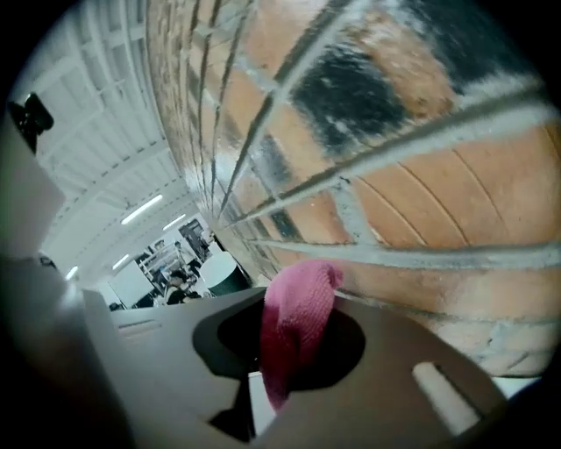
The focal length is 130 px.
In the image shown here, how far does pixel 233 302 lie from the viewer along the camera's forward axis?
71 millimetres

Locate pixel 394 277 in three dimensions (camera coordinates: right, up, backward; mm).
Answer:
(79, -39, -73)

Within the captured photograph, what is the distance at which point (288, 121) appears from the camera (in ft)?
0.23

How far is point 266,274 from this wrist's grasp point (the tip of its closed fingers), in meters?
0.45

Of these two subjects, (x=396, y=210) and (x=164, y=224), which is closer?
(x=396, y=210)

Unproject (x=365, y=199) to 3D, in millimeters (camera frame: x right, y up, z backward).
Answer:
(45, 12, -65)

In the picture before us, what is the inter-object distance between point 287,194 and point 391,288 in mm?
116

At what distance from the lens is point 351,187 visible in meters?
0.07

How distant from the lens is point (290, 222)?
0.14 m

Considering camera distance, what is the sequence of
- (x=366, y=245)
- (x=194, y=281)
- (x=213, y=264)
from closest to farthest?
(x=366, y=245), (x=213, y=264), (x=194, y=281)

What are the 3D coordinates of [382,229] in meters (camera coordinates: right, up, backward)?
(0.057, -0.004, -0.065)

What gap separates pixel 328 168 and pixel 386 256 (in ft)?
0.22

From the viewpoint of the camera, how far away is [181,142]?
0.41m

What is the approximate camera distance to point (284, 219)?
0.480ft

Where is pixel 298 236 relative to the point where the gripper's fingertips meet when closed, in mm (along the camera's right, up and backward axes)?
(25, 38, -37)

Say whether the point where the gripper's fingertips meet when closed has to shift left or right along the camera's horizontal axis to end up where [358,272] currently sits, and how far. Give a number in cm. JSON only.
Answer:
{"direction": "right", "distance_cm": 7.2}

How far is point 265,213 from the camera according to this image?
0.578 ft

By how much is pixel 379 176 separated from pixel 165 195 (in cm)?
441.8

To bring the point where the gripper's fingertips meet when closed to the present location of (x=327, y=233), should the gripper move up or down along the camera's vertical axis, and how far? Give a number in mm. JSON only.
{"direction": "up", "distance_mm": 44}

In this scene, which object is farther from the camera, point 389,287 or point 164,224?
point 164,224

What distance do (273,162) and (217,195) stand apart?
317 mm

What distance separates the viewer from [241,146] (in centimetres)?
12.3

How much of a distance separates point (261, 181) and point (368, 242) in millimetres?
112

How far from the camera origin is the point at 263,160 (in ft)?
0.37

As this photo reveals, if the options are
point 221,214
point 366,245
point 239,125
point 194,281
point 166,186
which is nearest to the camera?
point 366,245

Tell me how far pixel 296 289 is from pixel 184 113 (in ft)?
1.23

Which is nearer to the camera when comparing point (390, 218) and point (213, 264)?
point (390, 218)
